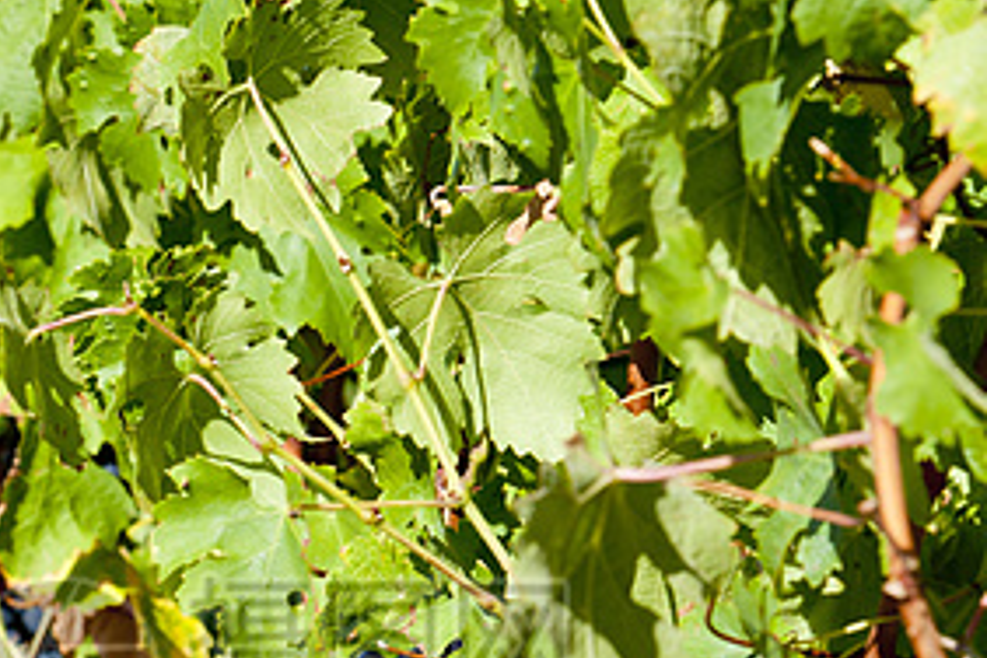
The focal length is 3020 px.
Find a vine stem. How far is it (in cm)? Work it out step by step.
Pixel: (383, 337)
Opposite edges: (250, 82), (505, 572)
Span in the image = sqrt((505 - 250)^2 + (572 - 82)^2) = 552 px
Physical span: about 19.8 cm
Depth = focal length * physical span / span in the image = 3020 * 19.8 / 552 = 108.3 cm
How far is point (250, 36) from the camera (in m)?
1.11
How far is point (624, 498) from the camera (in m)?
0.93
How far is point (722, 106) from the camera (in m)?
0.96
